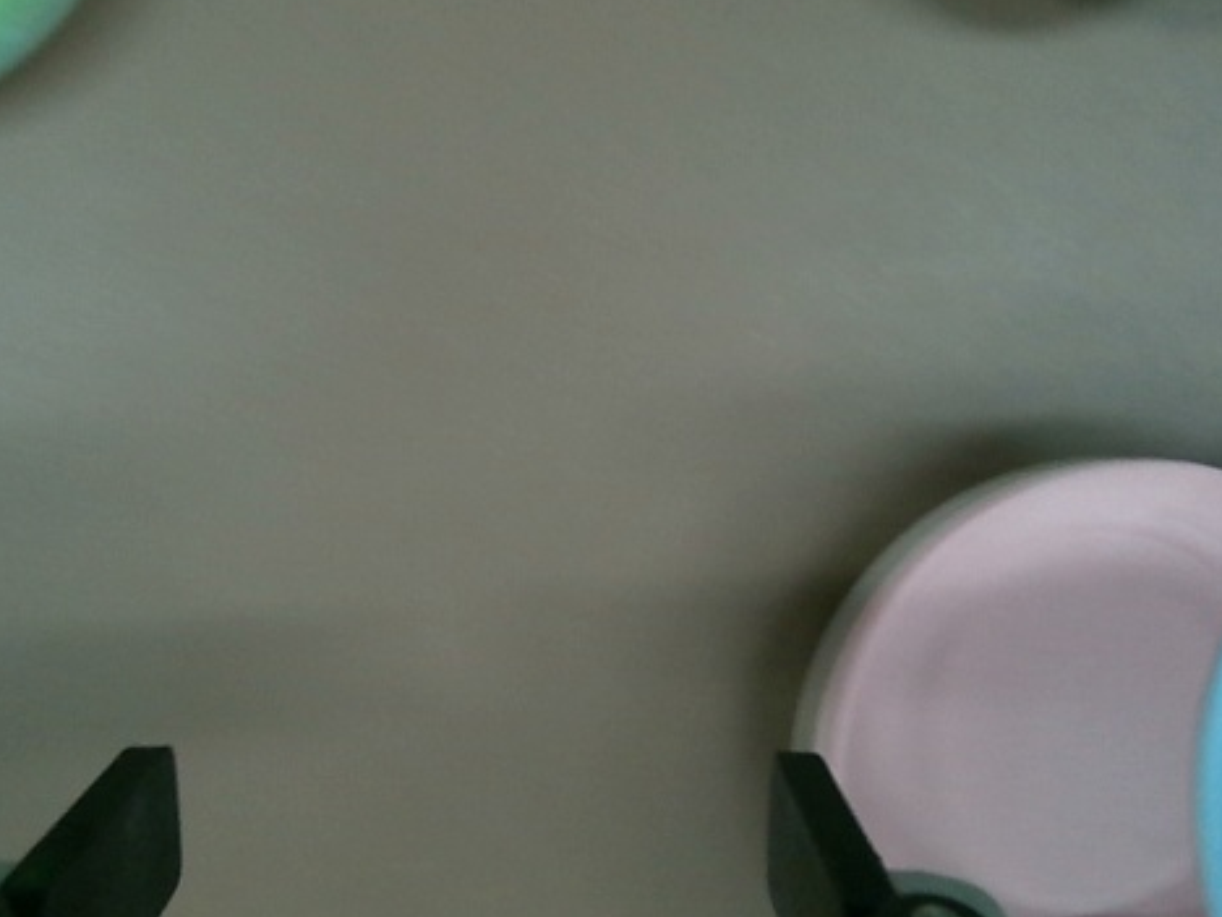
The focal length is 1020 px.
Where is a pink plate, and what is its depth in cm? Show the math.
Position in the image: (1006, 691)
Opposite edges: (990, 892), (1085, 464)
Span in pixels = √((1085 - 990)² + (892 - 464)²) = 438 px
Actual span ≈ 14.7 cm
Depth = focal length · actual span / span in pixels = 1020 · 14.7 / 438 = 34.2 cm
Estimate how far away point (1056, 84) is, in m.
0.336
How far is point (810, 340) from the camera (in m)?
0.338
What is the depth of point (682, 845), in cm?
34.8
